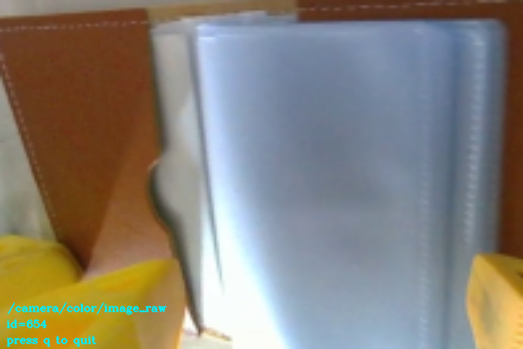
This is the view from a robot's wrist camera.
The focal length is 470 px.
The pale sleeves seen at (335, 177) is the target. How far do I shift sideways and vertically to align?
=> right: 0.2cm; up: 1.6cm
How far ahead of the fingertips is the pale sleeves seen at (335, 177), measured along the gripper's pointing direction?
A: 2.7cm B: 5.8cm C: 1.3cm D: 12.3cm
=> C
